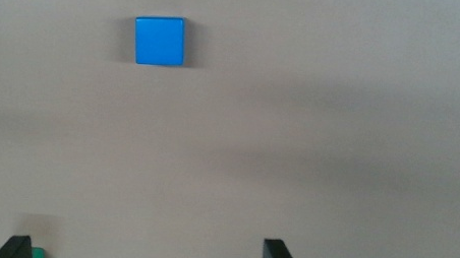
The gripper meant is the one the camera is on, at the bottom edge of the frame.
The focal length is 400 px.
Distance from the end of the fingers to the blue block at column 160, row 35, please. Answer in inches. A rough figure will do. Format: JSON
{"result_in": 11}

